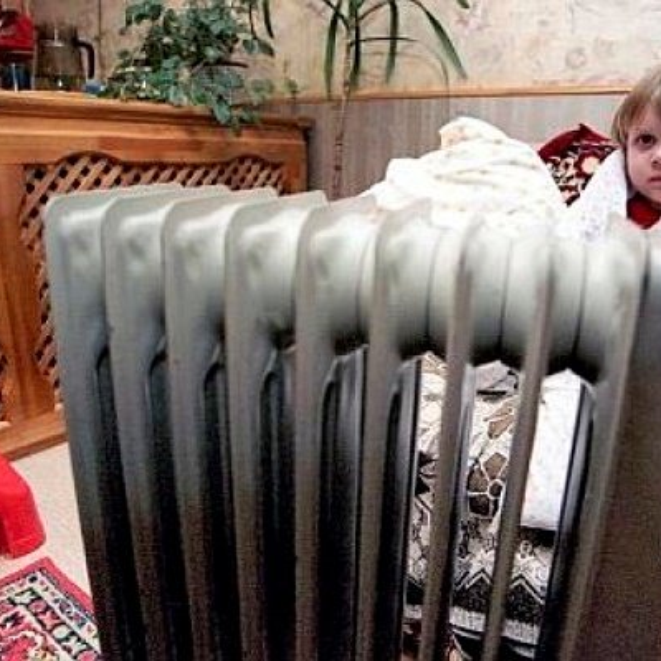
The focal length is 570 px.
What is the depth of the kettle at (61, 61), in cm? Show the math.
Edges: (64, 25), (64, 91)
True size ≈ 20.4 cm
Size in pixels = 91 − 25 = 66 px
Distance = focal length × true size ÷ size in pixels = 570 × 20.4 ÷ 66 = 176.2 cm
